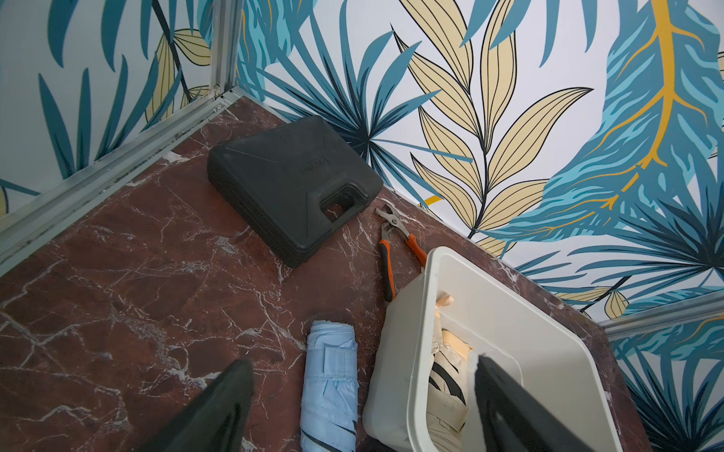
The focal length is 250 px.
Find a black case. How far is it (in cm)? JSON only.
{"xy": [283, 173], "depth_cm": 37.2}
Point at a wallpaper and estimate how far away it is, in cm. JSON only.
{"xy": [536, 116], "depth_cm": 45.8}
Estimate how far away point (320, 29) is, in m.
0.444
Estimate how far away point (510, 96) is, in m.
0.447
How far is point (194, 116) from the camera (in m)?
0.450
